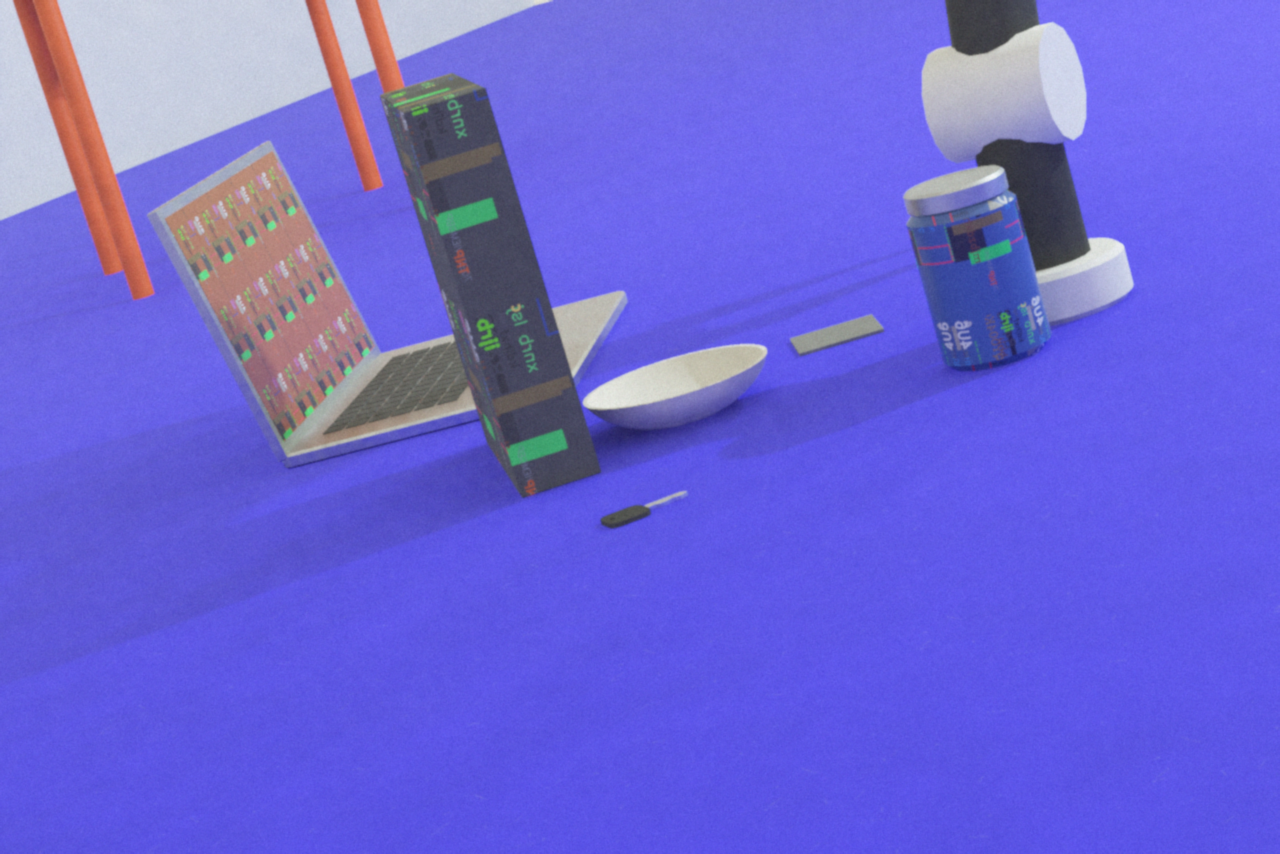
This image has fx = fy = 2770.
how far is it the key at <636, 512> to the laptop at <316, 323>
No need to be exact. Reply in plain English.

71 centimetres

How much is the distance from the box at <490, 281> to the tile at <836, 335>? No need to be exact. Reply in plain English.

Estimated: 33 centimetres.

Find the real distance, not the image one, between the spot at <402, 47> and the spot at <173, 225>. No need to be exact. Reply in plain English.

442 centimetres or so.

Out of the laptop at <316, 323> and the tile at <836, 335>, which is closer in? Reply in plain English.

It's the tile.

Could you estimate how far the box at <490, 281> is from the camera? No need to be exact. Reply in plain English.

It's roughly 179 centimetres from the lens.

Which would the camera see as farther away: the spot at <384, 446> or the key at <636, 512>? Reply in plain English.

The spot at <384, 446> is deeper.

